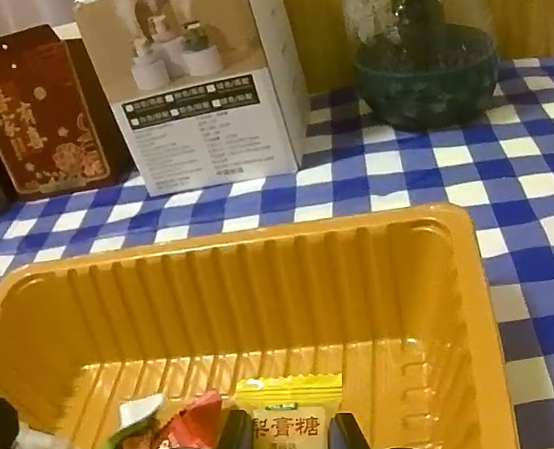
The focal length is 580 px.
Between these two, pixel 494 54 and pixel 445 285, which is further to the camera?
pixel 494 54

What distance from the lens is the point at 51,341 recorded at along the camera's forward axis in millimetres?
342

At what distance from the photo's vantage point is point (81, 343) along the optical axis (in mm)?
347

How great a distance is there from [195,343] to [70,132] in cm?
27.0

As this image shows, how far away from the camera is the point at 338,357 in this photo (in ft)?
1.006

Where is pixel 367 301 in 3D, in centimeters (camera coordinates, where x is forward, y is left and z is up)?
(30.2, -4.7, -4.0)

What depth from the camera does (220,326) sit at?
12.74 inches

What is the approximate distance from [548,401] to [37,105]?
46.0cm

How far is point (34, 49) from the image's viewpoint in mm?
460

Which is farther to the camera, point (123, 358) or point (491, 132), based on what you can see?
point (491, 132)

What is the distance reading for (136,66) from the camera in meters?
0.437

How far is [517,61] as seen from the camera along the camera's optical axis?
0.564 m

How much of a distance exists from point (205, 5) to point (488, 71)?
0.761 feet

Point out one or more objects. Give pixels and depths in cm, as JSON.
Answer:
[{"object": "yellow candy packet", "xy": [286, 437], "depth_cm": 13.5}]

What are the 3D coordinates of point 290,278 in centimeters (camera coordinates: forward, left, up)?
(30.4, -0.7, -2.8)

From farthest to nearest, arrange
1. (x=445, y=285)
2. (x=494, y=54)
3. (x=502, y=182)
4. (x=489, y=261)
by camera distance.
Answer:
(x=494, y=54) > (x=502, y=182) > (x=489, y=261) > (x=445, y=285)

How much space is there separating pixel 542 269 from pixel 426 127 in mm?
191

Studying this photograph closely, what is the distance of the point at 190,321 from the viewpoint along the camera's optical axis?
0.327 m
